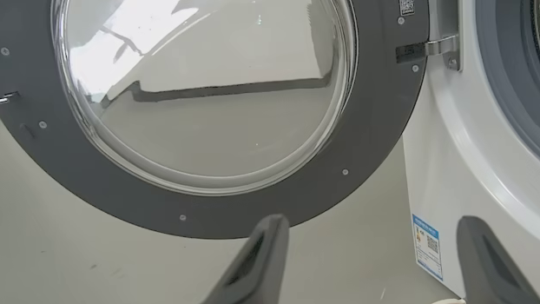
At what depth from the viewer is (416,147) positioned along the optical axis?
605mm

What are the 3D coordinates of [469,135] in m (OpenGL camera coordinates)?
(0.249, 0.024, -0.508)

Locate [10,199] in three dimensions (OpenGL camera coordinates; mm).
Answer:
(-832, -161, -1560)

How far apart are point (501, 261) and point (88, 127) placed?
46.8 cm

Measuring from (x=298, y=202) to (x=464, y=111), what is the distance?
0.792 feet

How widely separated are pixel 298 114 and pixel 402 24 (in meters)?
0.153

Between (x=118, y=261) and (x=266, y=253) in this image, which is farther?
(x=118, y=261)

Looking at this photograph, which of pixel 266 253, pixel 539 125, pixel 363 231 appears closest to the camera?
pixel 266 253

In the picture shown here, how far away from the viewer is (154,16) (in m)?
0.444

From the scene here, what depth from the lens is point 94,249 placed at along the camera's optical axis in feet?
3.821

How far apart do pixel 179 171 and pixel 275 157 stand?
0.110 m

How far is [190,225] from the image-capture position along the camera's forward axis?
557mm

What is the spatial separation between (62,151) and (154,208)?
4.42 inches

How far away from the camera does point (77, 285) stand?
3.410 feet

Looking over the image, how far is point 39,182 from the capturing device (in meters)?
1.648

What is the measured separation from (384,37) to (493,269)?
17.05 inches

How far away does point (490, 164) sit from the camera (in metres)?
0.488

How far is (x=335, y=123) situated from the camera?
508 millimetres

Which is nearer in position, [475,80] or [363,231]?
[475,80]

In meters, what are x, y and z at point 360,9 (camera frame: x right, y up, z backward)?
(0.097, 0.152, -0.463)

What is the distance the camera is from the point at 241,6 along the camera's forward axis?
1.469 ft

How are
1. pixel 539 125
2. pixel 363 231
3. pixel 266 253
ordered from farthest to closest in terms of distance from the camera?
1. pixel 363 231
2. pixel 539 125
3. pixel 266 253

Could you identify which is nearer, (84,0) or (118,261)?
(84,0)
